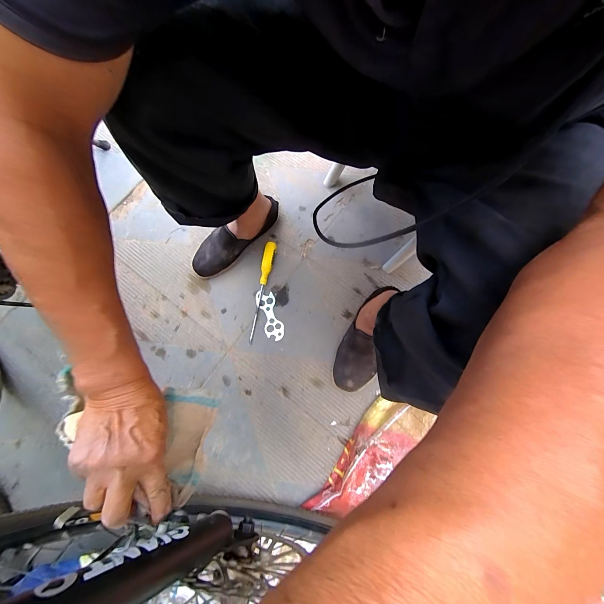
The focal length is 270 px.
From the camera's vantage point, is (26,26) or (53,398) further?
(53,398)

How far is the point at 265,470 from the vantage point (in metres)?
0.57

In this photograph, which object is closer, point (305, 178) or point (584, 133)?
point (584, 133)

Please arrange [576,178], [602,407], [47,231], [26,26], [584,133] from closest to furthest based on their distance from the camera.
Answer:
[602,407] → [26,26] → [47,231] → [576,178] → [584,133]

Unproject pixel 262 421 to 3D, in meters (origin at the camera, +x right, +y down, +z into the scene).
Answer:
(-0.087, 0.265, 0.593)

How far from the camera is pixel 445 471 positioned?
0.255 ft

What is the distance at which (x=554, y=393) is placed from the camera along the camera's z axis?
3.37 inches

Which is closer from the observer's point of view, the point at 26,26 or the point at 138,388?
the point at 26,26

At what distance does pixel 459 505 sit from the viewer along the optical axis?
7.0cm

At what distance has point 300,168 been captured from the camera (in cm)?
73.0

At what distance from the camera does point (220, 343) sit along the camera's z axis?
635 mm

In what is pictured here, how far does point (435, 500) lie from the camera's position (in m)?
0.07

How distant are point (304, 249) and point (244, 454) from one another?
49.5 centimetres

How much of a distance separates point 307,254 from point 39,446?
2.400ft

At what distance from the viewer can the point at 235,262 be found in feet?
2.19

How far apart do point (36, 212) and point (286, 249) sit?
516 millimetres

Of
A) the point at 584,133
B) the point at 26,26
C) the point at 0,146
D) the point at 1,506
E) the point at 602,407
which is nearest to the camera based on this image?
the point at 602,407

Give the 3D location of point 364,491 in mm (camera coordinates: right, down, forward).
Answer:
(120, 363, 512)

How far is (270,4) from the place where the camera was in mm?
241

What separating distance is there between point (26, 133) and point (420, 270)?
2.186ft

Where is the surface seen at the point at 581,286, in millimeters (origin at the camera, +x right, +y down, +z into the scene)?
(115, -6, 110)

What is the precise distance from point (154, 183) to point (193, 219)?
0.296 feet

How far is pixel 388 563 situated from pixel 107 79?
291mm
